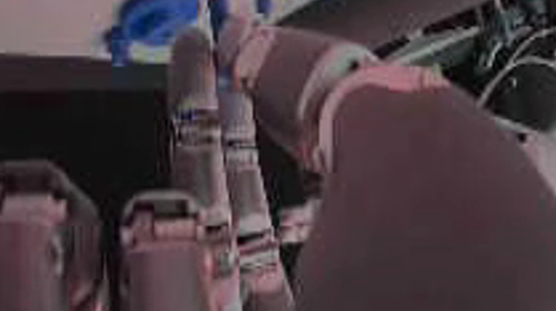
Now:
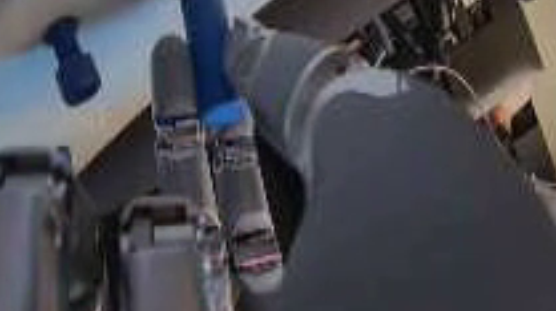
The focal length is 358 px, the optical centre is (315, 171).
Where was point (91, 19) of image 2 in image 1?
out of view
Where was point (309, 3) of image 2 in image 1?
out of view
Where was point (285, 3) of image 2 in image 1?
out of view
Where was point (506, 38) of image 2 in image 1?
out of view
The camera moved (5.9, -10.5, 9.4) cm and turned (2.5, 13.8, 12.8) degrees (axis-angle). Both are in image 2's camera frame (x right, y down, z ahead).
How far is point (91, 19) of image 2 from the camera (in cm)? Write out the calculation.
In image 1: out of view, so can't triangulate
Estimated depth ≈ 10.4 cm
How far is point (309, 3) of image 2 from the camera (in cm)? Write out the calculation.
In image 1: out of view, so can't triangulate
Estimated depth ≈ 28.7 cm
